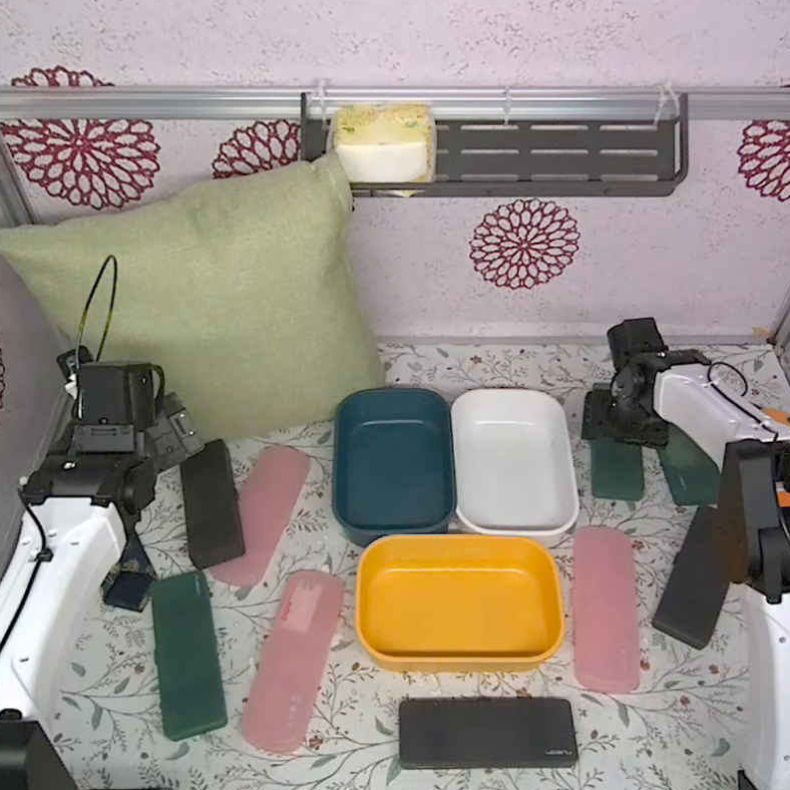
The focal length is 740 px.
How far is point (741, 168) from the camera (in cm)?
105.7
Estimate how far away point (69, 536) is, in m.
0.527
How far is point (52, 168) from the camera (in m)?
1.031
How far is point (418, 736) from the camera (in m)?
0.825
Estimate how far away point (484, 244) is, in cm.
115.6
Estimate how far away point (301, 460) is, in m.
1.095
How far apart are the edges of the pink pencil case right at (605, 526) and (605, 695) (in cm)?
22.4
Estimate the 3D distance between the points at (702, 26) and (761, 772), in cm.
83.0
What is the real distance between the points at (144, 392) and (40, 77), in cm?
54.1
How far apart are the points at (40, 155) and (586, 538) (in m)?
0.907
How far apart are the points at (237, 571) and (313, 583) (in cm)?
10.2
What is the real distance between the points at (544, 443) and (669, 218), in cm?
38.8
